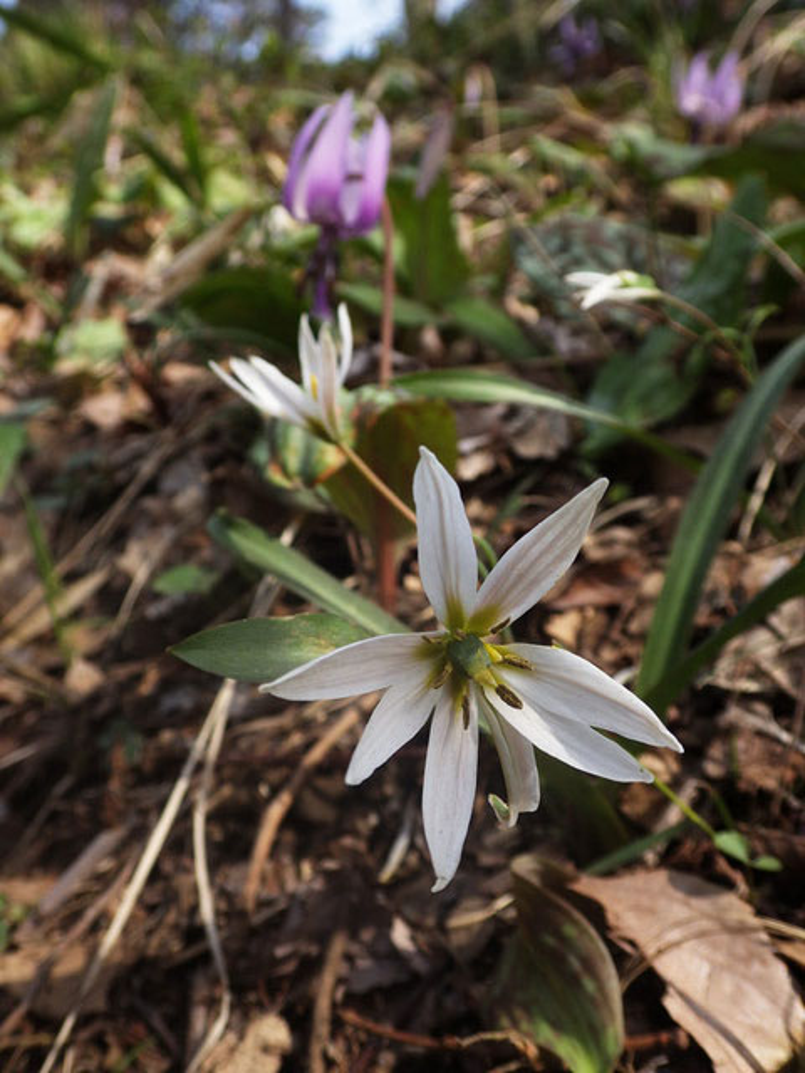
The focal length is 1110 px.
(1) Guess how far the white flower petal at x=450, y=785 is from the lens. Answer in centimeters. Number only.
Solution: 12.0
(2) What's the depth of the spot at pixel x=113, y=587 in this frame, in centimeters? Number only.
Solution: 23.6
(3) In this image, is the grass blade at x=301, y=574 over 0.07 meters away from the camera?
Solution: yes
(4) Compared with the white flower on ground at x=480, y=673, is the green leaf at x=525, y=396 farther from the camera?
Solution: yes
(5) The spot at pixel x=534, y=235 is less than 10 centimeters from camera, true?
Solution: no
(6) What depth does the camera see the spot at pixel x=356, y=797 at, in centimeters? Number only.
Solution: 18.6
